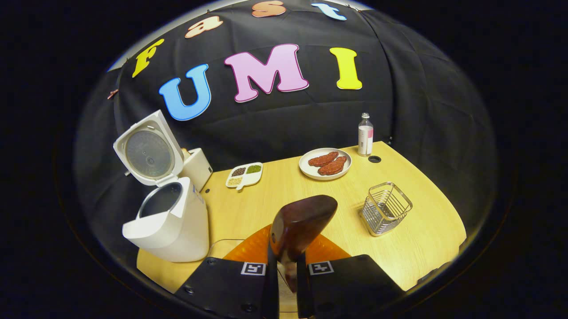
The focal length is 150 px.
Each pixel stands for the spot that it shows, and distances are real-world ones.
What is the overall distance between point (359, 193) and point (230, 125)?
0.636 metres

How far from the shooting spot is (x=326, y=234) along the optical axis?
291 millimetres

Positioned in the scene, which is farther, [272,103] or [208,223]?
[272,103]

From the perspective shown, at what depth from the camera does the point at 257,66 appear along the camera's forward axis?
1.650ft

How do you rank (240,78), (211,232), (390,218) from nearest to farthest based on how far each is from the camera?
1. (390,218)
2. (211,232)
3. (240,78)

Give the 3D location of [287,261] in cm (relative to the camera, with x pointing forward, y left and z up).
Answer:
(7.5, -0.2, -7.6)

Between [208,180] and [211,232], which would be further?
[208,180]

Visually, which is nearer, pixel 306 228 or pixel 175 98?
pixel 306 228

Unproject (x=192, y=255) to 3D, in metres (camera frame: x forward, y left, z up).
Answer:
(0.200, 0.204, -0.233)

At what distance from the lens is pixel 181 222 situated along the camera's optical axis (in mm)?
215

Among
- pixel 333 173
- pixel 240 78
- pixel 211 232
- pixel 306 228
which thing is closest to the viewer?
pixel 306 228

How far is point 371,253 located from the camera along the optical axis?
0.678ft

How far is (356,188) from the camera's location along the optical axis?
0.397 meters

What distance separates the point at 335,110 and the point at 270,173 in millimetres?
500

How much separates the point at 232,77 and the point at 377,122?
34.91 inches

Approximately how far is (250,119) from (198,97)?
30.8 centimetres

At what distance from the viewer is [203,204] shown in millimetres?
378

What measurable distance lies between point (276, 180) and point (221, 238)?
1.003 ft

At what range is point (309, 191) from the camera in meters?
0.439

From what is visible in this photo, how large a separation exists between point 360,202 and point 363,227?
0.089 meters

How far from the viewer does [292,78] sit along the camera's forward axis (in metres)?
0.560

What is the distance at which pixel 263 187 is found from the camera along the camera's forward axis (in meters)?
0.502

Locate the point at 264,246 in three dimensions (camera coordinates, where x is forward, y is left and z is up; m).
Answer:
(0.091, 0.015, -0.072)
